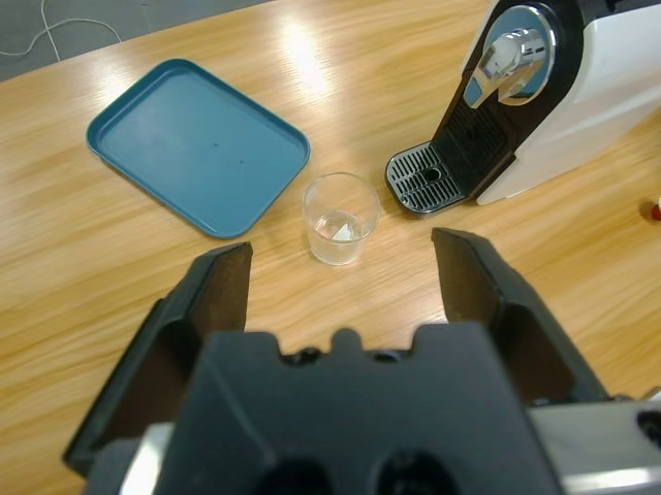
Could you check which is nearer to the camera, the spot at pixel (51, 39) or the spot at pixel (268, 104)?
spot at pixel (268, 104)
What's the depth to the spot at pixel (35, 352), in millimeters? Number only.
302
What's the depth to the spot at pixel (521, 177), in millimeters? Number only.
331
